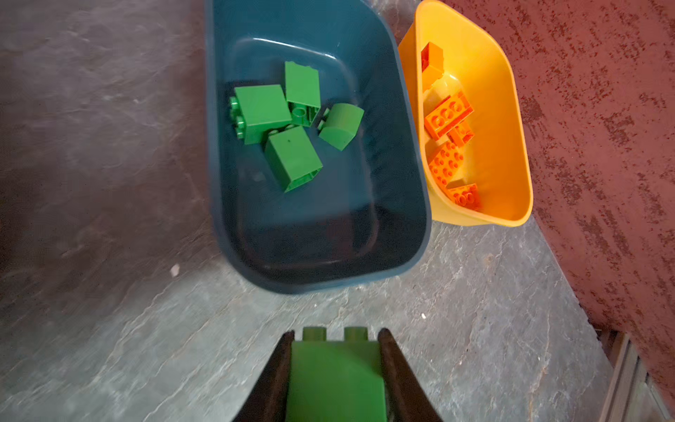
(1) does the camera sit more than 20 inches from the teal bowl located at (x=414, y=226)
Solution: no
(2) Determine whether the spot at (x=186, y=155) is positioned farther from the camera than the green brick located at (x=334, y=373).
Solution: yes
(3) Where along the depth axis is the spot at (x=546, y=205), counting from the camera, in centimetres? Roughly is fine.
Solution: Somewhere near 42 centimetres.
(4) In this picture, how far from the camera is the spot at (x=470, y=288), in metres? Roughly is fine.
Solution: The camera is 0.29 metres from the spot at (x=470, y=288).
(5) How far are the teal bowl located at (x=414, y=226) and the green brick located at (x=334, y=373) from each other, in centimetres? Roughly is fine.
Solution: Just about 14 centimetres.
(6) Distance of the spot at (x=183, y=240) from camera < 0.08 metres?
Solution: no
